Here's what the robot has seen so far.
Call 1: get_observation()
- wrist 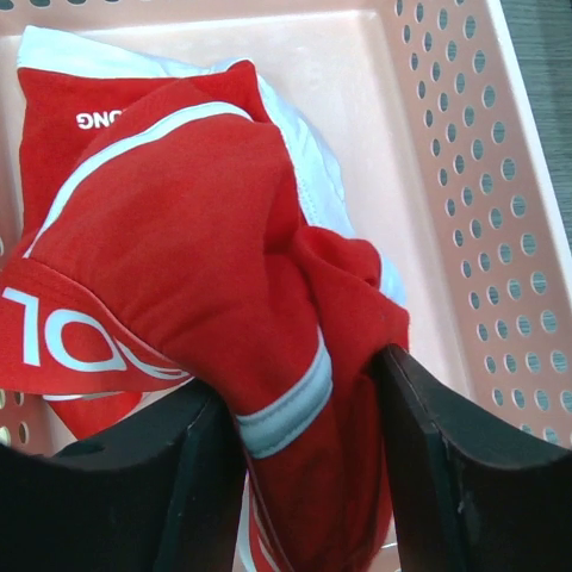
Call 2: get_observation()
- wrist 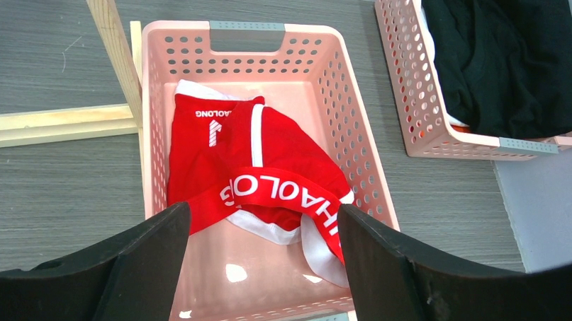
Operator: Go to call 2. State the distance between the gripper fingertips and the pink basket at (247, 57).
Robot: 0.255 metres.
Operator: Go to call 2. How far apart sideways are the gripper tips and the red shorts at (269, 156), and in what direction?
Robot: Right: 0.005 metres.
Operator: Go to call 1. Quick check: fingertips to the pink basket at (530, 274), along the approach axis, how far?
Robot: 0.048 metres.
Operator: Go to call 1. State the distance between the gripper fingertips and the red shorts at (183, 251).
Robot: 0.054 metres.
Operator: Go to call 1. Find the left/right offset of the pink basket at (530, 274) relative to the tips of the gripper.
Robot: Right: 0.081 metres.
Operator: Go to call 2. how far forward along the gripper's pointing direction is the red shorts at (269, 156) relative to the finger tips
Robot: 0.110 metres.
